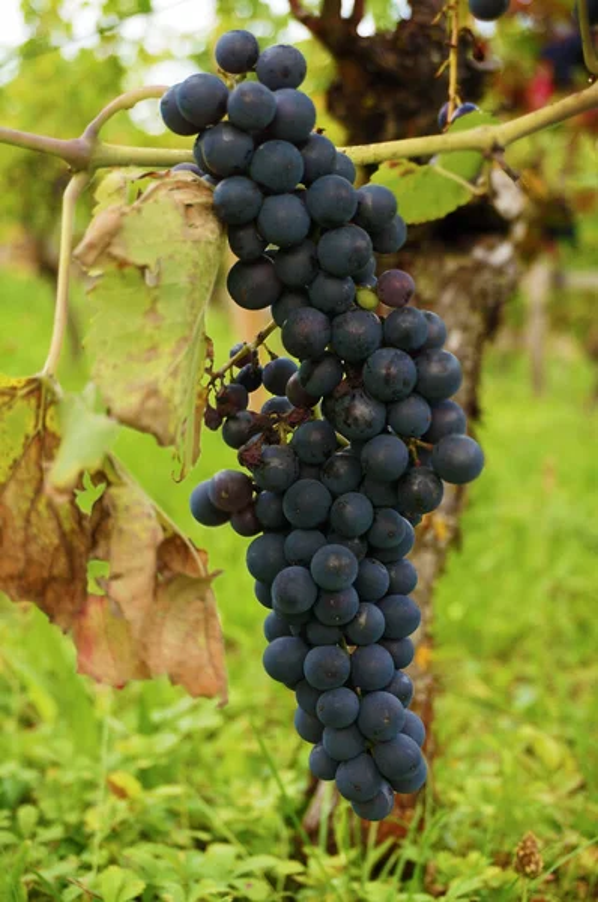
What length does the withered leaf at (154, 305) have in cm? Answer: Approx. 8.3 cm
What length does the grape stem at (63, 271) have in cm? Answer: Approx. 6.0 cm
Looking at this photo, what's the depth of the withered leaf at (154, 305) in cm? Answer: Approx. 38.6 cm
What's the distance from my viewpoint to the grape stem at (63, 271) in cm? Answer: Approx. 39.6 cm
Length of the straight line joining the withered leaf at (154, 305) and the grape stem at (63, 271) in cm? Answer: Approx. 3.1 cm
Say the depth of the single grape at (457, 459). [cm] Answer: Approx. 39.9 cm
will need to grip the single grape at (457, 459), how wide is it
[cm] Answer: Approx. 1.5 cm
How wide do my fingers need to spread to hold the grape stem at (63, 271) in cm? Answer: Approx. 0.3 cm
